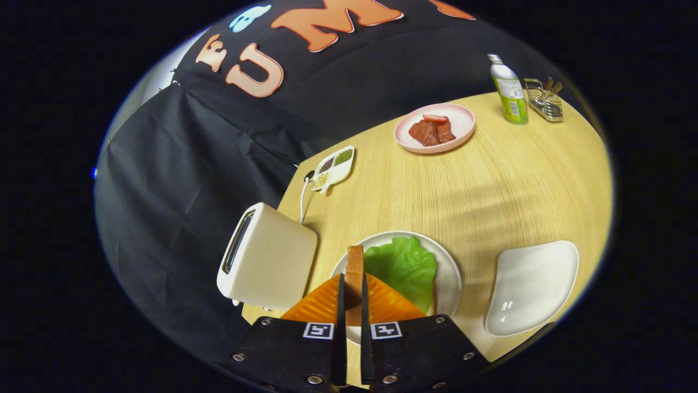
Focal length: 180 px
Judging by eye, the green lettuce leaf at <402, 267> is 0.22 m from the camera.
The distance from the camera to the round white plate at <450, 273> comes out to 0.19 m.
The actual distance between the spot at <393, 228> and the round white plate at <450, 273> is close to 0.14 m.
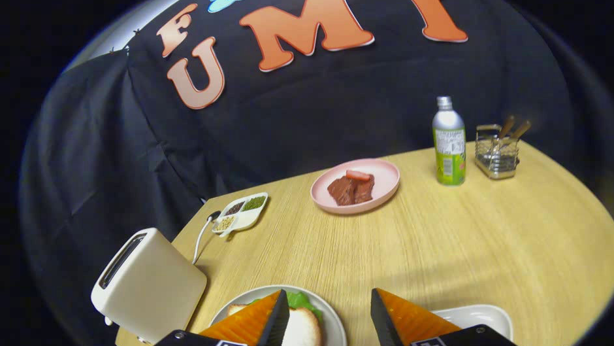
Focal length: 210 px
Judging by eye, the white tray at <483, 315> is 0.11 m from the camera.
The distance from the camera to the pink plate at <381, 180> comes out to 0.47 m.
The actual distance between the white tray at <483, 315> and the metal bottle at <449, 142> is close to 0.31 m.
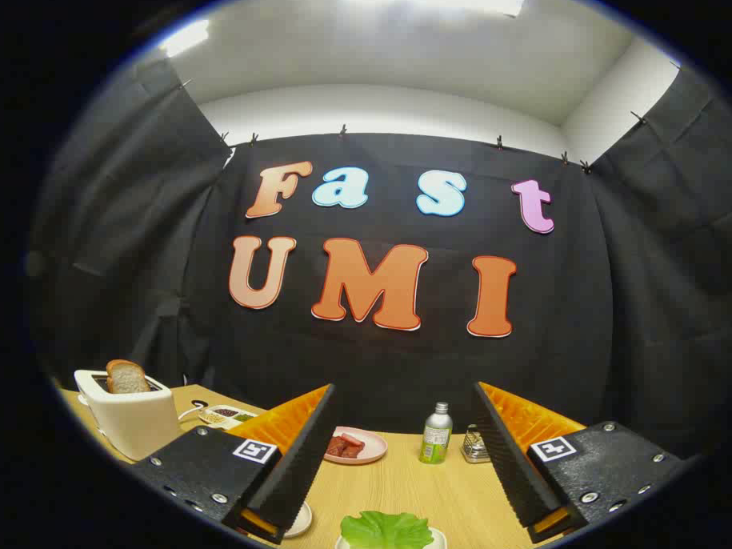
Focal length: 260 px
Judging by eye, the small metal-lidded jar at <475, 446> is 0.43 m from the camera.
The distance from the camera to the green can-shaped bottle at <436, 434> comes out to 0.44 m.
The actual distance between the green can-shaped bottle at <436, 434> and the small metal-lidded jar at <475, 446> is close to 0.11 m.
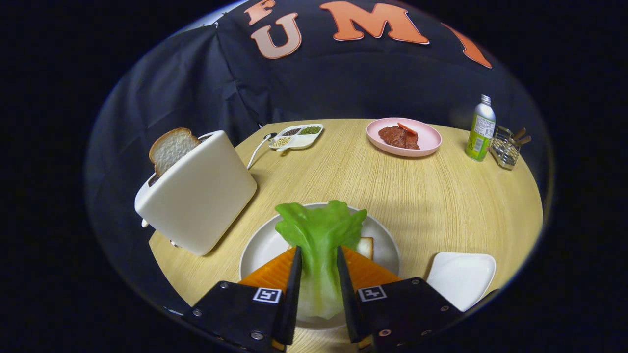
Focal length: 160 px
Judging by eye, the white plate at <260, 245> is 0.21 m from the camera.
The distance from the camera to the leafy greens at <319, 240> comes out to 0.14 m.
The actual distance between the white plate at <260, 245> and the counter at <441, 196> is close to 0.31 m.
